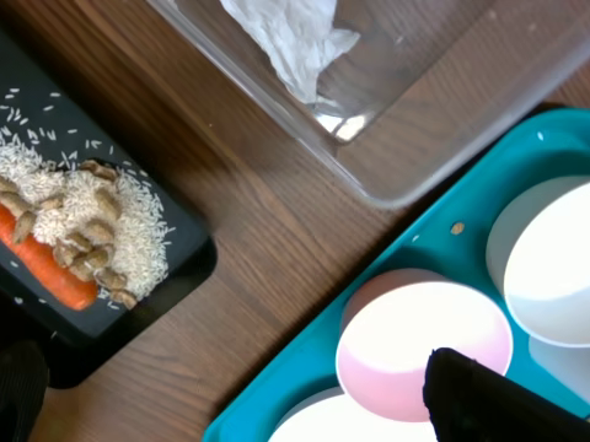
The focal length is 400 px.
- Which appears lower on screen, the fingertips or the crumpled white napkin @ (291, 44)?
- the fingertips
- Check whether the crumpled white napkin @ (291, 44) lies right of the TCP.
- yes
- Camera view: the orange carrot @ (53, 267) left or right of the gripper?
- left
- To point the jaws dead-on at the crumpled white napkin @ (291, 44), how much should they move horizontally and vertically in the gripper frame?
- right 0.030 meters, then up 0.064 meters
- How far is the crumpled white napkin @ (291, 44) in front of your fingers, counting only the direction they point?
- 0.169 meters
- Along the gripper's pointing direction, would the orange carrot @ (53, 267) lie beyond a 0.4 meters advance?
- no
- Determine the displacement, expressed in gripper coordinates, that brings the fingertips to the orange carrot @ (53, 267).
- left 0.131 meters, then down 0.080 meters, then forward 0.169 meters
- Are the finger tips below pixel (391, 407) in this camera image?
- no
